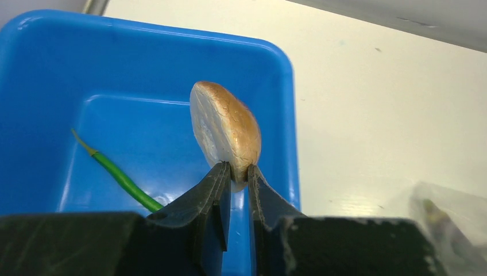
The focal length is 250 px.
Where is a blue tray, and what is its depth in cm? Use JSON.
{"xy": [276, 86], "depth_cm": 30.3}
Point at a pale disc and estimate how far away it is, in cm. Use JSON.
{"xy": [225, 129], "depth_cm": 13.5}
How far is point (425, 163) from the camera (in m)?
0.450
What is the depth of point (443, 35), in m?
0.581
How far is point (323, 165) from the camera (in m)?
0.407
